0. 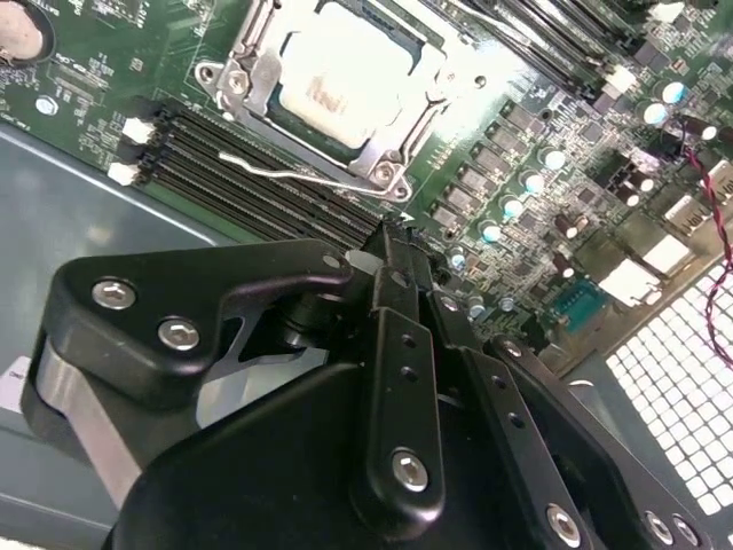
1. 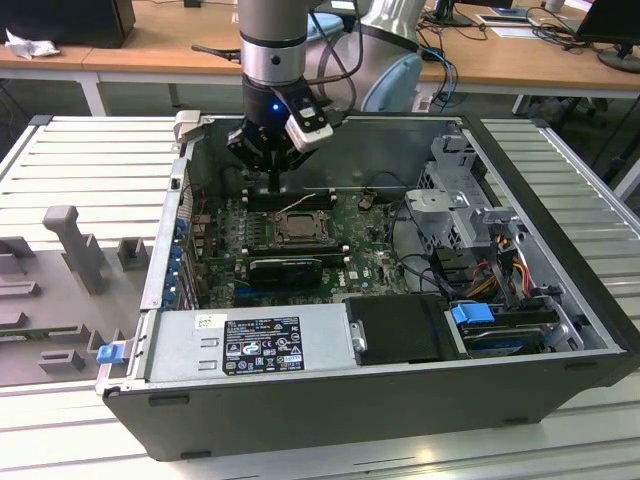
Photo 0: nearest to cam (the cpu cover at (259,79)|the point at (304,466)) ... The point at (304,466)
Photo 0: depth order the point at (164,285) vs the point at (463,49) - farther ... The point at (463,49)
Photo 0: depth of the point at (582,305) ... 8.9 inches
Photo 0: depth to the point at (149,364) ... 2.5 inches
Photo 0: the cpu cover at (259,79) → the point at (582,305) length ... 7.2 inches
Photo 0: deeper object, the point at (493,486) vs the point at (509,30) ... The point at (509,30)
